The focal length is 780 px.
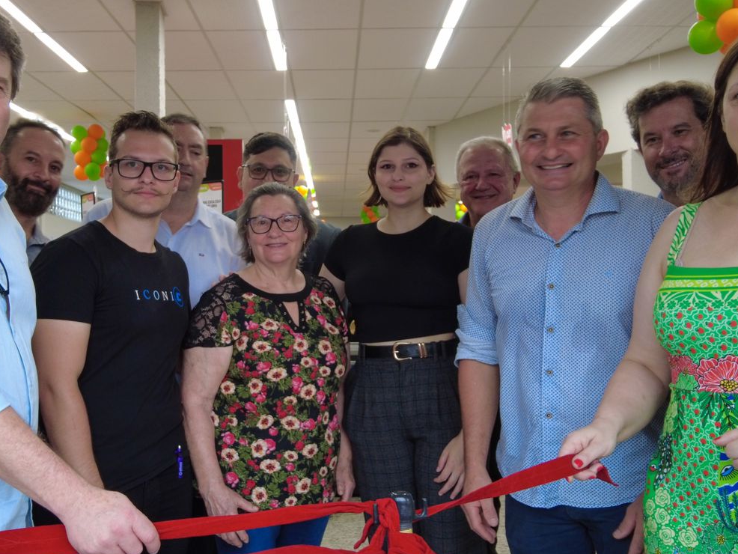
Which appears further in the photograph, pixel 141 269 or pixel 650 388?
pixel 141 269

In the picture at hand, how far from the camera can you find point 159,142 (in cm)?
224

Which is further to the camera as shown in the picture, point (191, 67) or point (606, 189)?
point (191, 67)

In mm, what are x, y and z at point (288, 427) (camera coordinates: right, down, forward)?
(-229, 431, 2219)

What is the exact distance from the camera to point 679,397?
1.43 m

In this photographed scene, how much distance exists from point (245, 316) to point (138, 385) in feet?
1.14

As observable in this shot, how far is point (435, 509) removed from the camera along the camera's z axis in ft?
4.73

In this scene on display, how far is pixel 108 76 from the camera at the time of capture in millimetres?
9477

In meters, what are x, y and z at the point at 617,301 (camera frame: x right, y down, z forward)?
(0.60, 0.06, 1.87)

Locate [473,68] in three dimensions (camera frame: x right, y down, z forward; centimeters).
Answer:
(123, -245, 920)

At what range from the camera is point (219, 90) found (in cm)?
1013

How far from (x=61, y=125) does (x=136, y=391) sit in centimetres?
1110

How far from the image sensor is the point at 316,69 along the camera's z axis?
30.2 feet

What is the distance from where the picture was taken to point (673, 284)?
144 centimetres

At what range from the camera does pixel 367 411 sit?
7.59ft

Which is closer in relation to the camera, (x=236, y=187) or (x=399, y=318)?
(x=399, y=318)

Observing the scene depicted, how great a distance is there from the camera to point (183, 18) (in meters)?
7.50

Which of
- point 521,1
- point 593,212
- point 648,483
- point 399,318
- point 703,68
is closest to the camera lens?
point 648,483

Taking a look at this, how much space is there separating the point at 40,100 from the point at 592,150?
10127 mm

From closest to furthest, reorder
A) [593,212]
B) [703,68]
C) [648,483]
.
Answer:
[648,483]
[593,212]
[703,68]

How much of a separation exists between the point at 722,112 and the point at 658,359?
19.8 inches

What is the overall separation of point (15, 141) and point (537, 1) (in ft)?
18.0

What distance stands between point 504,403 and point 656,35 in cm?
738
